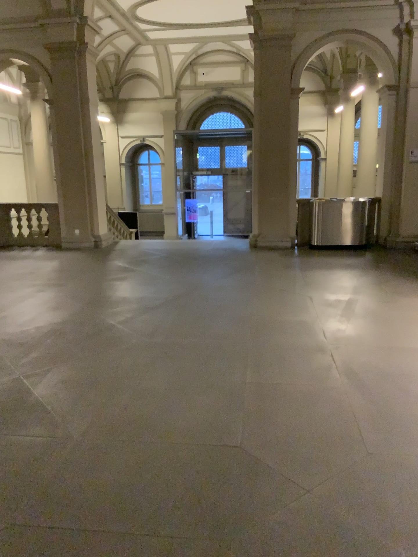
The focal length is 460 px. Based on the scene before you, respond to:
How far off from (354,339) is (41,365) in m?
2.84

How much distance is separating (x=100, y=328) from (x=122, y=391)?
1501mm

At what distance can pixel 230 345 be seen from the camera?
170 inches

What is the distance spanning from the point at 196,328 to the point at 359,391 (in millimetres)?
1915

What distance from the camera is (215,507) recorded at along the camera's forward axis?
2227 millimetres

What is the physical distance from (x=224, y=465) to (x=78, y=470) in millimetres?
791

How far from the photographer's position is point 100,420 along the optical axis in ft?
9.93

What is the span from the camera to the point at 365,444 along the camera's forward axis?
270cm

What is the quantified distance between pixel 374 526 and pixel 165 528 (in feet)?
3.08

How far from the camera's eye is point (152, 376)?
369 centimetres

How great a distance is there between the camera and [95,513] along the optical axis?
7.21ft

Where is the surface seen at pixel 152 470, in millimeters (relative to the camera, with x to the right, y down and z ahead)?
(-301, 1069, 2514)

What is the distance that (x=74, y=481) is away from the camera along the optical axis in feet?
7.97

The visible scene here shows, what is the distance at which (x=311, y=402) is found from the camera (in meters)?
3.21

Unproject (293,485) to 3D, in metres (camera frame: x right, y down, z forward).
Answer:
(0.44, 1.08, 2.37)

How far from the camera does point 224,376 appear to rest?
3668mm

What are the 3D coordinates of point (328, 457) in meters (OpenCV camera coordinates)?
(0.67, 1.03, 2.59)
